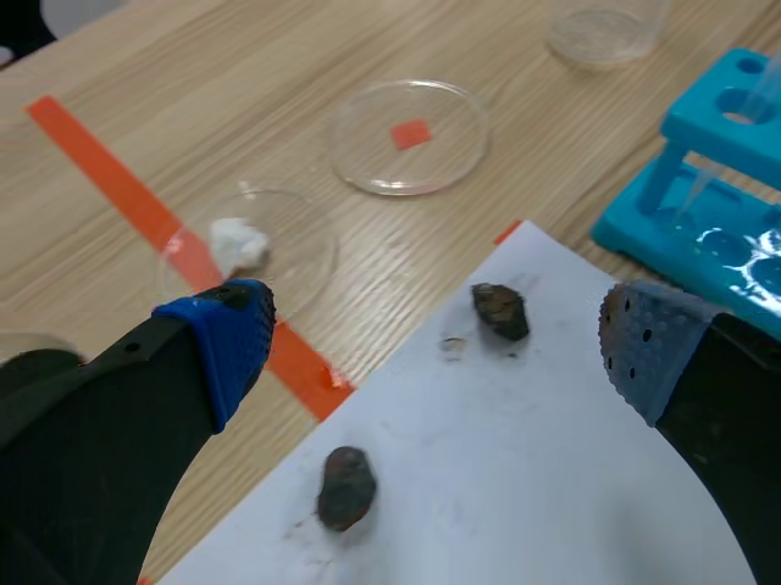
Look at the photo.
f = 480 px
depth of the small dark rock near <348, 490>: 16 centimeters
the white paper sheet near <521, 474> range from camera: 18 centimeters
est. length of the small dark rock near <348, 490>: 3 centimeters
